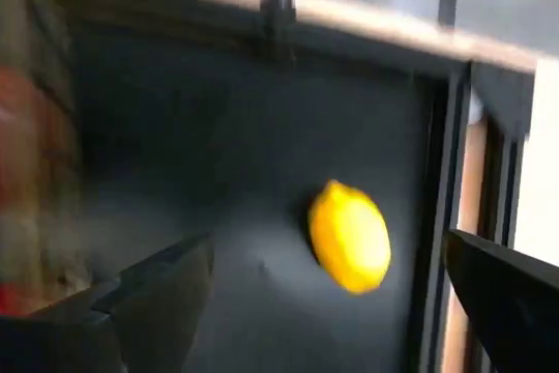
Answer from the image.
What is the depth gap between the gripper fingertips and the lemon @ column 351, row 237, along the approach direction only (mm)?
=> 93 millimetres
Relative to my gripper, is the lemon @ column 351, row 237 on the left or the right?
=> right
